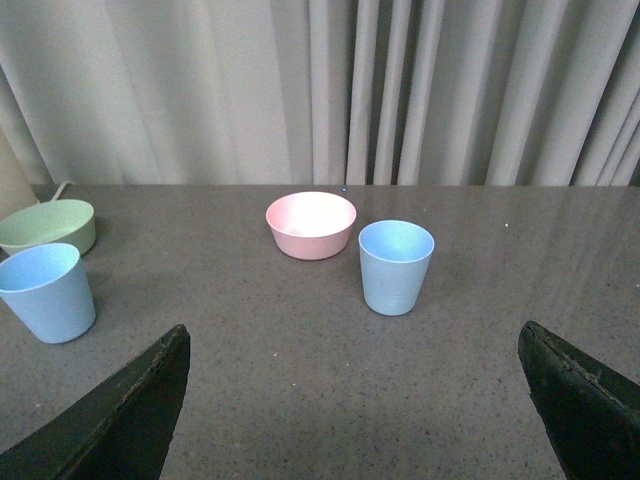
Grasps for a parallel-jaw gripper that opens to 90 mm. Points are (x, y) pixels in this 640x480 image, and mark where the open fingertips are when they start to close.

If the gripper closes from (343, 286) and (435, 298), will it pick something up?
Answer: No

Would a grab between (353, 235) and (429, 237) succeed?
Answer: No

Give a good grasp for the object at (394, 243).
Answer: [[352, 257], [436, 266]]

